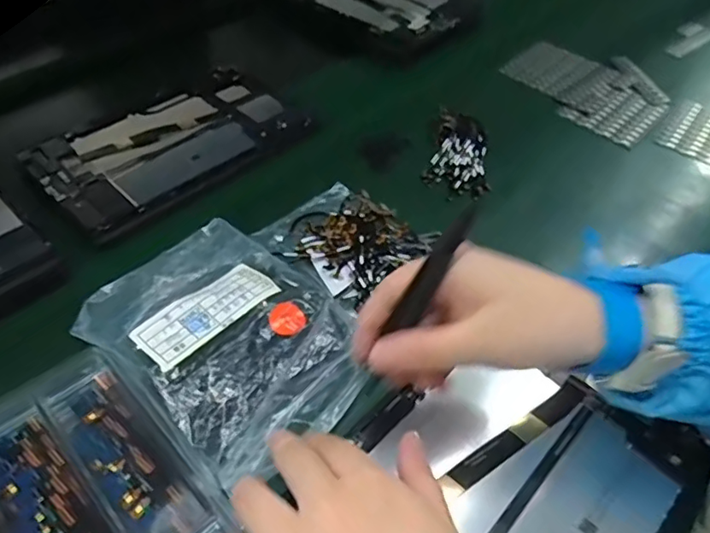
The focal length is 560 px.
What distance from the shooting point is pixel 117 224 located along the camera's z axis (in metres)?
0.445

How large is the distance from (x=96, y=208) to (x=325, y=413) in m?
0.264

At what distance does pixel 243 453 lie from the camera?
0.317 meters

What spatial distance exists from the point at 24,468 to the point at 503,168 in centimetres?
42.3

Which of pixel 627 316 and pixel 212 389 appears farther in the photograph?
pixel 212 389

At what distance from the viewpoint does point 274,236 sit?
0.442 meters

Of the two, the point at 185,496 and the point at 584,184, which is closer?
the point at 185,496

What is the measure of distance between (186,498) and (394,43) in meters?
0.532

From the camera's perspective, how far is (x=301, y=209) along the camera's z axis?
46.9cm

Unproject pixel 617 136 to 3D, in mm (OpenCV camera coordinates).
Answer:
(264, -131, 561)

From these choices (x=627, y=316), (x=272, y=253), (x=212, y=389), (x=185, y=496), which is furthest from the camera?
(x=272, y=253)

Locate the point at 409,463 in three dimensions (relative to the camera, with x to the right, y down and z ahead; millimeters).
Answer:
(25, 91, 257)

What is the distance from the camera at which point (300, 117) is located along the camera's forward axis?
21.87 inches

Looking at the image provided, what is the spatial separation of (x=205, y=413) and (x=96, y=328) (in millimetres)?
93

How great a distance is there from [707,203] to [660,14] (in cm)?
72.6

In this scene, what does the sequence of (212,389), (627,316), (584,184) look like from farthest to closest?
(584,184) > (212,389) > (627,316)

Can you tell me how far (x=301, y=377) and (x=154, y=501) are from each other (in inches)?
4.08

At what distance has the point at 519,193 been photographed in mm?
488

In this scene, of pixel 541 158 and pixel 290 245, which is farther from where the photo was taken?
pixel 541 158

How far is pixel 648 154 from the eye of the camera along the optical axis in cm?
54.3

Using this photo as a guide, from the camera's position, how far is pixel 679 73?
2.911ft

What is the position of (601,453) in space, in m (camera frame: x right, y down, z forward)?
(0.137, 0.104, 0.309)

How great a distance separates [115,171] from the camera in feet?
1.608
